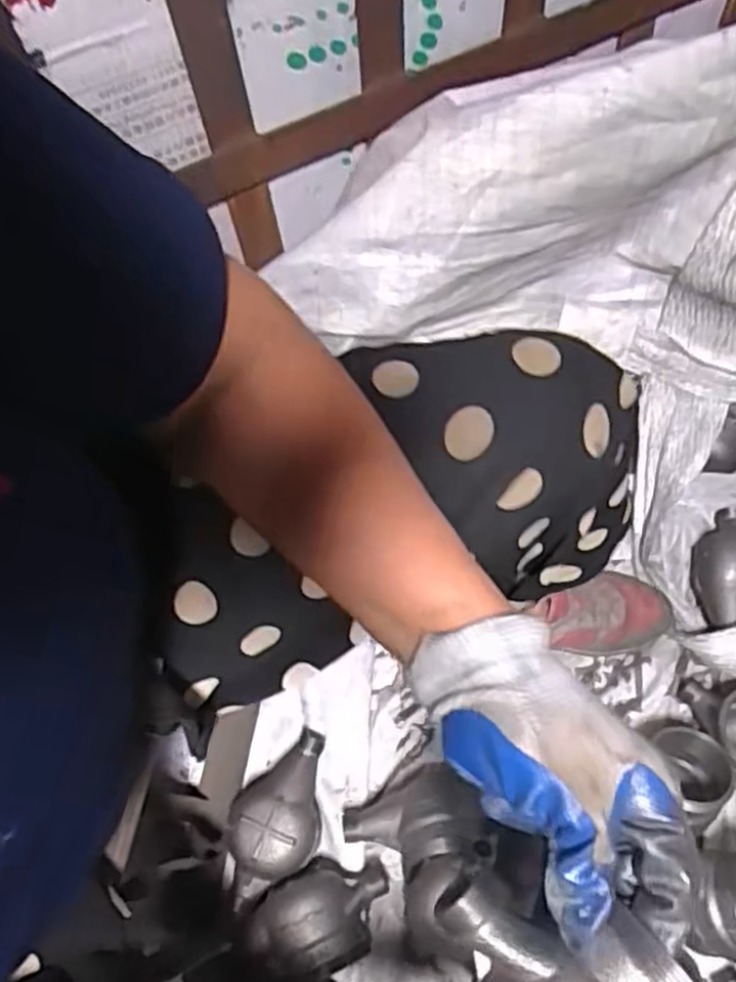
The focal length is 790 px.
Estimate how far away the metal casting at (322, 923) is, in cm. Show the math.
Opposite edges: (239, 919), (369, 918)
Real size ≈ 11.4 cm
Apparent size = √((369 - 239)² + (919 - 918)²) = 130 px
Distance from the camera = focal length · real size / apparent size = 790 · 11.4 / 130 = 69.3 cm
